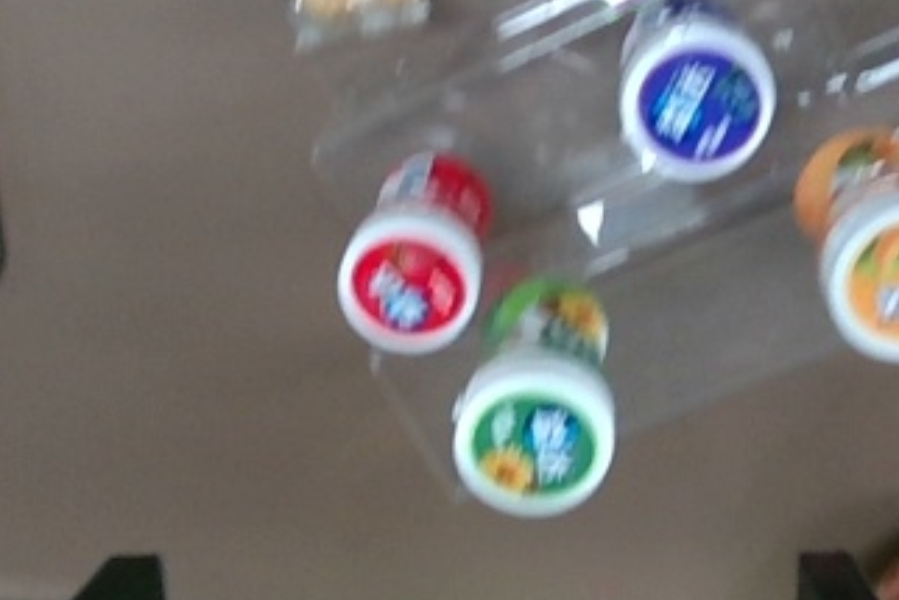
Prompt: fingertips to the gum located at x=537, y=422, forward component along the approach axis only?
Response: 0.205 metres

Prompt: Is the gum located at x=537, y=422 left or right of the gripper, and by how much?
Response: right: 0.001 metres

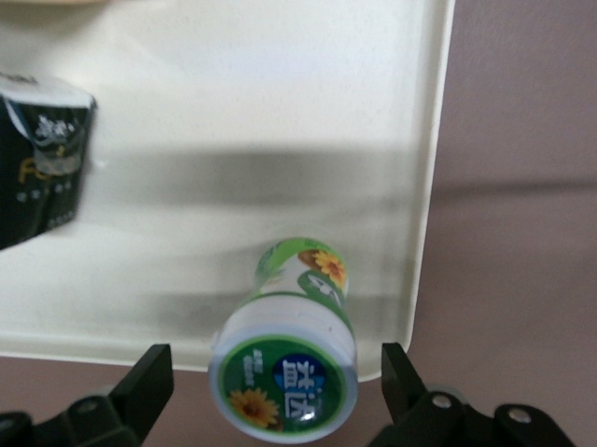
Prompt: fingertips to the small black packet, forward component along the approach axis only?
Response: 0.011 metres

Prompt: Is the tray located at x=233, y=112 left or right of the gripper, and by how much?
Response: left: 0.025 metres

